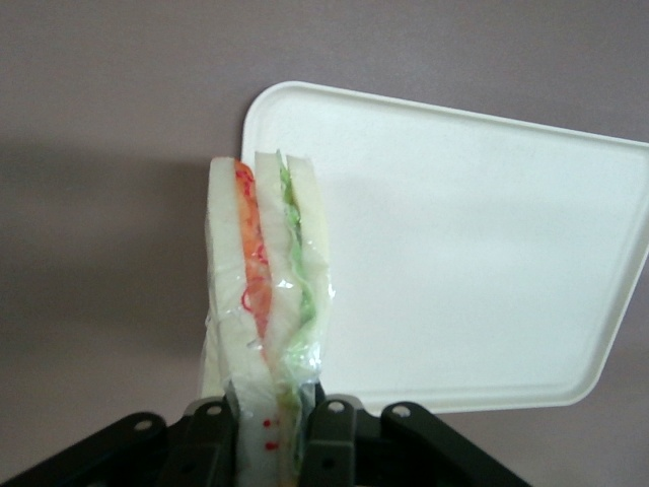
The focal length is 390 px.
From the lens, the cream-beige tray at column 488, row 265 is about 340mm away.
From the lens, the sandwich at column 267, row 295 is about 126mm away.
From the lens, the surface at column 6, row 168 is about 242mm away.
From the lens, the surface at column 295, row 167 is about 158mm away.
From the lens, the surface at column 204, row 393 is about 137mm away.
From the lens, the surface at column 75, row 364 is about 290mm away.
